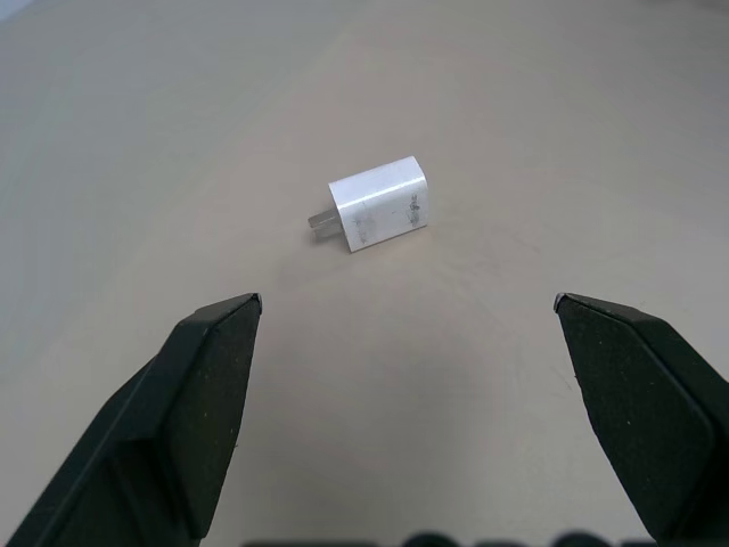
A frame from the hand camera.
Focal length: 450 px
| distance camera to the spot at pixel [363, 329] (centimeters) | 19.1 |
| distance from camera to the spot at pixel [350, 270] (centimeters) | 21.1 |
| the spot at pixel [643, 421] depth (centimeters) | 7.2 |
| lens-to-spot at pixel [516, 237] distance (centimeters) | 20.9 |
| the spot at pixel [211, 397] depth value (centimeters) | 7.2 |
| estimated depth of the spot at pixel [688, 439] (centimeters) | 6.1 |
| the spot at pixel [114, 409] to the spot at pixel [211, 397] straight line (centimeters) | 1.4 |
